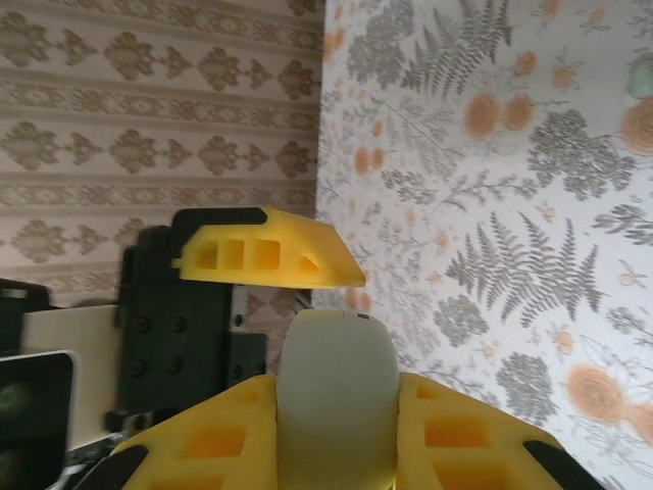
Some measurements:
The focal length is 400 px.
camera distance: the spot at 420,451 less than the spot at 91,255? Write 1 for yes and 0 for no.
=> 1
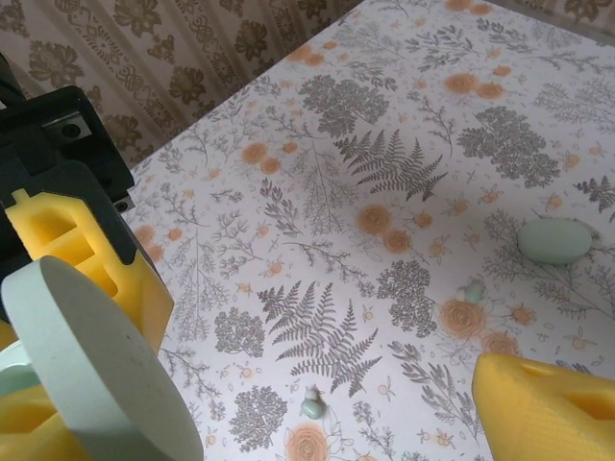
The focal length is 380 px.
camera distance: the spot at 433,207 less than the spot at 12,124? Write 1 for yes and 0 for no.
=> 0
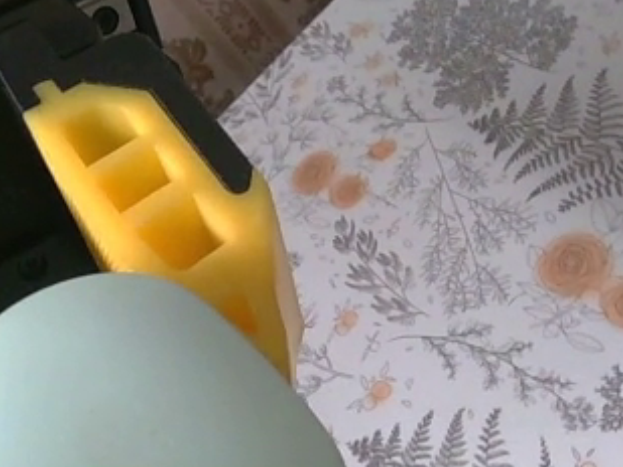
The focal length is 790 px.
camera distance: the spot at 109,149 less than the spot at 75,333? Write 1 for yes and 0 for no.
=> 0
